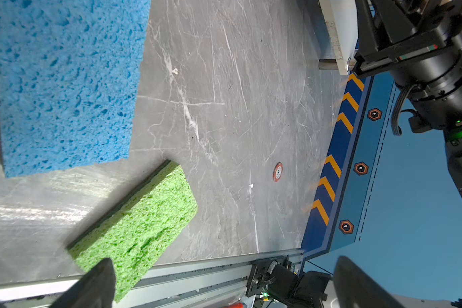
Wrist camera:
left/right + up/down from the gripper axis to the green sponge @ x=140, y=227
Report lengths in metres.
The gripper should go 0.079m to the left and 0.077m down.
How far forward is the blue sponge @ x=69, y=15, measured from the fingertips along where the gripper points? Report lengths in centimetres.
Estimated 7.6cm.
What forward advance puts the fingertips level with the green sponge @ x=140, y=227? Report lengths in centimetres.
It's 9.8cm.
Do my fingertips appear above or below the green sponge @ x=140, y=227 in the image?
In the image, the fingertips are below the green sponge @ x=140, y=227.
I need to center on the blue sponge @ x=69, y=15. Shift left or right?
I'm going with left.
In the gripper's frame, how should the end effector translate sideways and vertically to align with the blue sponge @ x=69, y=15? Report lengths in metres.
Aligning the claw with the blue sponge @ x=69, y=15 in the gripper's own frame takes 0.082m to the left and 0.090m up.
